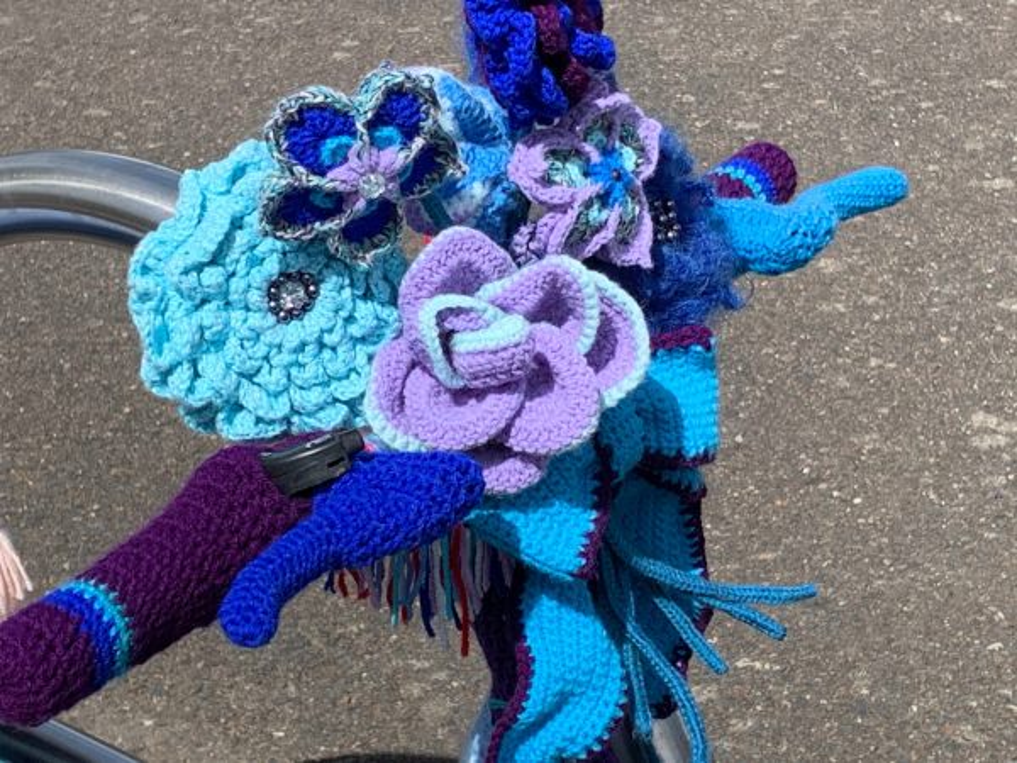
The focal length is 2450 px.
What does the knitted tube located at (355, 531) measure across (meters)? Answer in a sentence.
The knitted tube located at (355, 531) is approximately 0.035 metres in width.
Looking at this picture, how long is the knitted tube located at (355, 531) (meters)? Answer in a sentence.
In real life, the knitted tube located at (355, 531) is about 0.118 metres long.
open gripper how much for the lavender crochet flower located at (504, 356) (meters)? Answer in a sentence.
The true width of the lavender crochet flower located at (504, 356) is 0.119 metres.
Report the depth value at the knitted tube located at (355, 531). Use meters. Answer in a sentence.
From the lens, the knitted tube located at (355, 531) is about 0.977 metres away.
